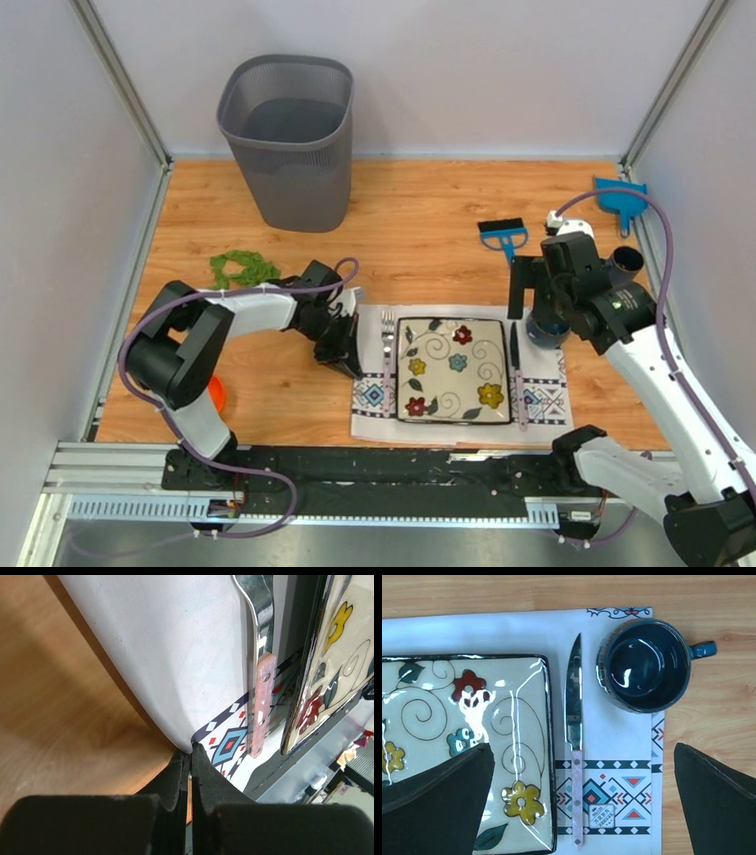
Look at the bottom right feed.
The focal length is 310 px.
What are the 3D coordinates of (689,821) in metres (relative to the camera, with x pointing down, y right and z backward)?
(0.045, 0.051, -0.127)

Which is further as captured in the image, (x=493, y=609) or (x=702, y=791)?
(x=493, y=609)

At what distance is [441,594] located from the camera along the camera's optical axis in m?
0.31

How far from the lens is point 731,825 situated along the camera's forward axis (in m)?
0.09

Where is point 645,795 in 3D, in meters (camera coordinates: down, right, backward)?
(0.089, 0.085, -0.337)

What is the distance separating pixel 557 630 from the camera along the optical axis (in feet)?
1.02

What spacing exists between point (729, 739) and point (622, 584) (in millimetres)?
199

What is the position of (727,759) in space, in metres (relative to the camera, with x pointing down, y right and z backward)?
(0.049, 0.174, -0.329)

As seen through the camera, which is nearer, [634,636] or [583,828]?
[634,636]

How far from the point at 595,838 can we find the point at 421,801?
11.50 inches

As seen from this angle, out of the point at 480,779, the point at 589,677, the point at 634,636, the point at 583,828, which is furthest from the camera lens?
the point at 583,828

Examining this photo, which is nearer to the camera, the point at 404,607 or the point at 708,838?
the point at 708,838

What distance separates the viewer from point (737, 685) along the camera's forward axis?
0.32m

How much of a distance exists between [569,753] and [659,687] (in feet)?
0.38

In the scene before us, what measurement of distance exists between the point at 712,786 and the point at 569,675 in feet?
0.73

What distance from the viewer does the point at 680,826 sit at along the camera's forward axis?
342 mm

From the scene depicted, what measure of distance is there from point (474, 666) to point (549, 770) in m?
0.13

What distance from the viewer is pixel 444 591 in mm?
313

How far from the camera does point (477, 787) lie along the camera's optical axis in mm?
130

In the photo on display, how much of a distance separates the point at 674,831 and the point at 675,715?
5.27 inches

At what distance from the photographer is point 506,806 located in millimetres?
330

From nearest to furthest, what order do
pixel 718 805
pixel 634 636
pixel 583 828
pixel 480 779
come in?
pixel 718 805 → pixel 480 779 → pixel 634 636 → pixel 583 828

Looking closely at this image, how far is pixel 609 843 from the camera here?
0.35m
